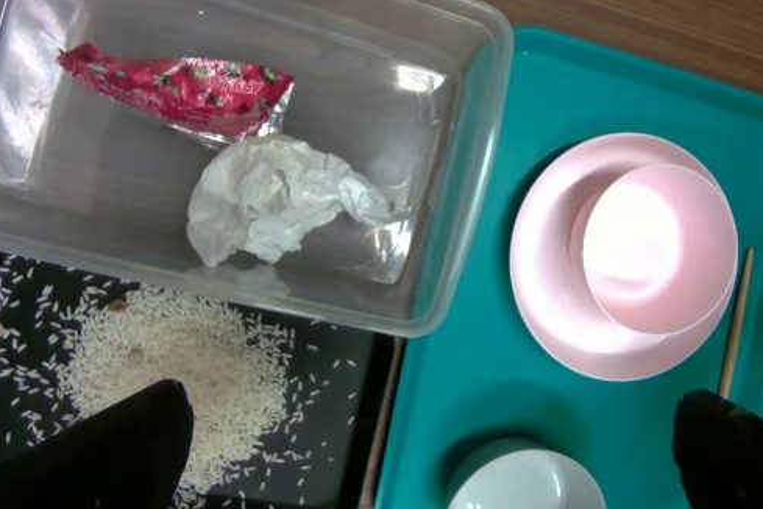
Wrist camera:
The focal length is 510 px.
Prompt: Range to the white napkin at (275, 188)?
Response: 12.2 in.

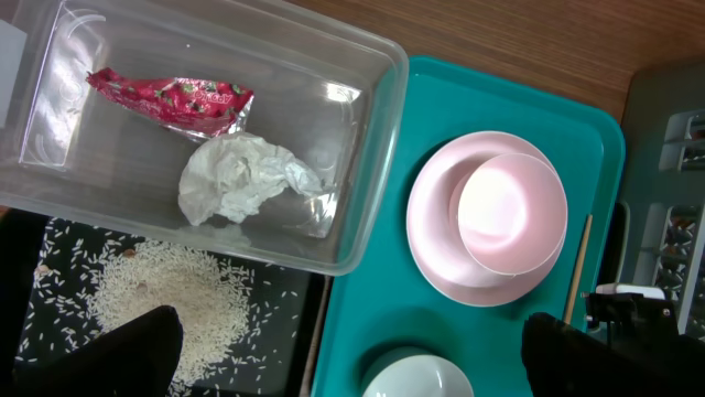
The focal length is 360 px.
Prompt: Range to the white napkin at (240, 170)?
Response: 12.2 in.

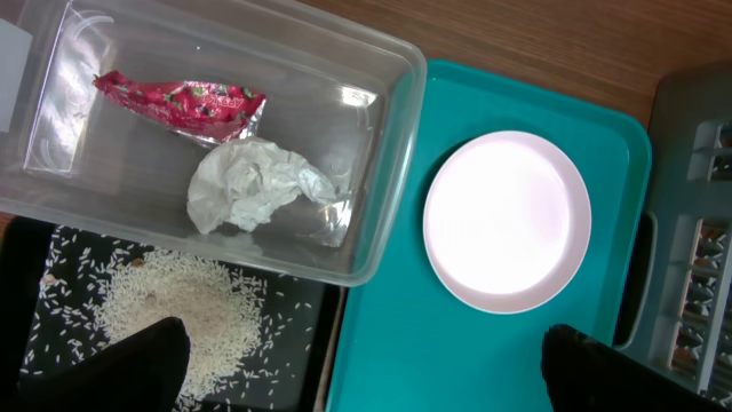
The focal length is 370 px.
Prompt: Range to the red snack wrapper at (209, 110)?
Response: 12.8 in.

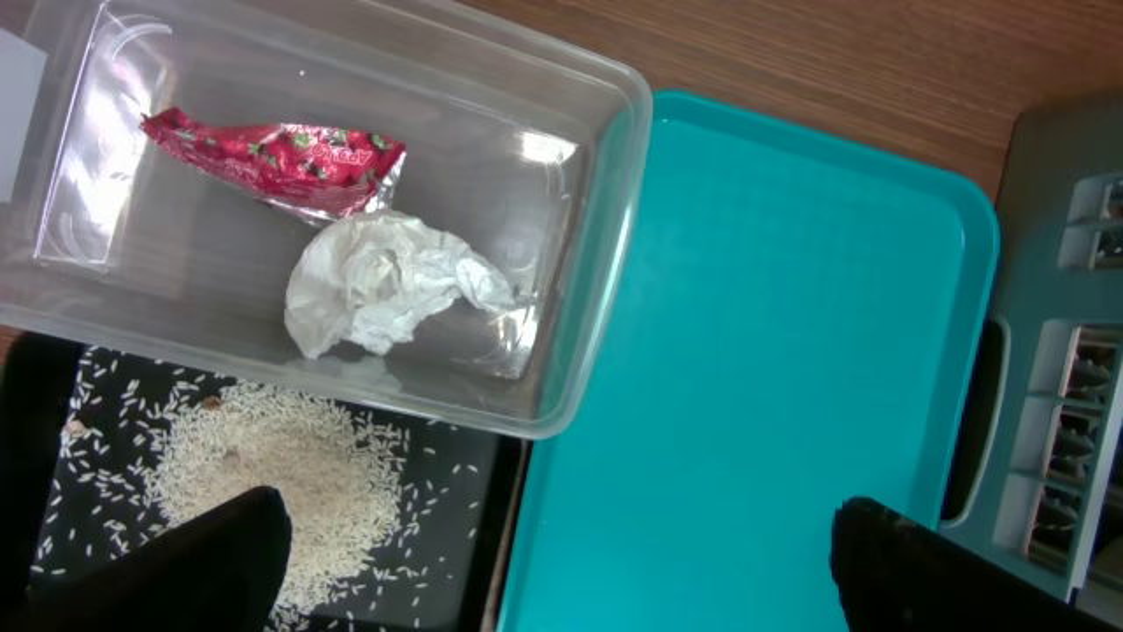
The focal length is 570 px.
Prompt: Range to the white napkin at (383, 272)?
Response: 12.7 in.

